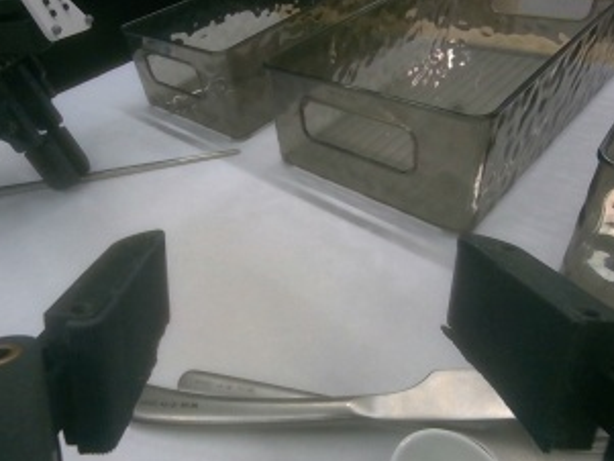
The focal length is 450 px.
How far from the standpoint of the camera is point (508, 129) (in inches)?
9.31

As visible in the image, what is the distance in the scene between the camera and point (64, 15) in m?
0.280

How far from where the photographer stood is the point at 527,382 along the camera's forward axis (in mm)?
81

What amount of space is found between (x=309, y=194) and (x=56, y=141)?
20.2 centimetres

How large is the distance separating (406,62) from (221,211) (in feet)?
0.781

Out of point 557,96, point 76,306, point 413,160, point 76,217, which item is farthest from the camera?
point 76,217

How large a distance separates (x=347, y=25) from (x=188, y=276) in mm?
226

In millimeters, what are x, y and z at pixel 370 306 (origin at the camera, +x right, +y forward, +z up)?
(32, 233, -40)

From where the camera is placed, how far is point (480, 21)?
44.0cm

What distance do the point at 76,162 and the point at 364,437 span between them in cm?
29.9

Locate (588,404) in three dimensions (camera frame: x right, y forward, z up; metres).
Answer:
(0.044, 0.074, -0.028)

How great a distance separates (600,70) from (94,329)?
38.7 cm

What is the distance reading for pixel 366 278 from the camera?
0.247m

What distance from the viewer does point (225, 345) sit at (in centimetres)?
22.3

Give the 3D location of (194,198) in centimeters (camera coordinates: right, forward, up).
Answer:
(-8.2, 31.9, 2.3)

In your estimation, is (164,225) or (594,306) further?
(164,225)

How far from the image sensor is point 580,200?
0.276m

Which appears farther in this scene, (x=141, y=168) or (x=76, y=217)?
(x=141, y=168)

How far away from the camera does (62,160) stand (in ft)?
1.080

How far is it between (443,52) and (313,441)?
39.4 centimetres

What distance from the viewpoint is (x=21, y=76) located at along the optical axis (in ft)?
0.995

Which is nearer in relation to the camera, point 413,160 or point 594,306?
point 594,306

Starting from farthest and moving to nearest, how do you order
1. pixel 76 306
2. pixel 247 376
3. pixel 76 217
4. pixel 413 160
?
1. pixel 76 217
2. pixel 413 160
3. pixel 247 376
4. pixel 76 306
